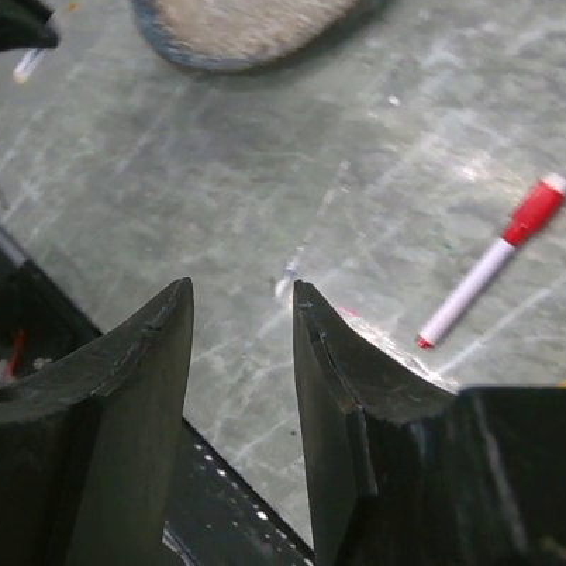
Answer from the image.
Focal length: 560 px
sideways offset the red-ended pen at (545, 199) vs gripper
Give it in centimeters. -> Right 14 centimeters
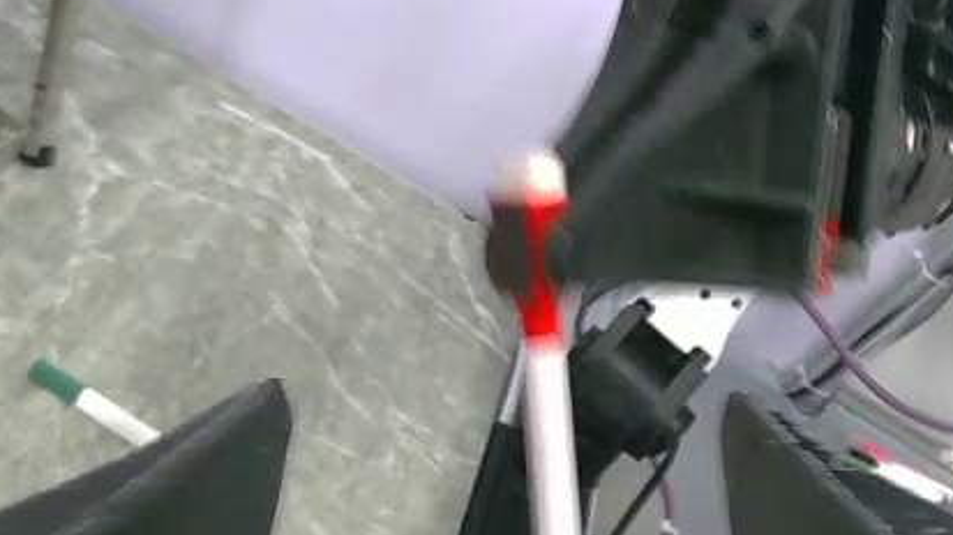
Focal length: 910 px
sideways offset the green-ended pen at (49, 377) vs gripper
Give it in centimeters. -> Left 27 centimeters
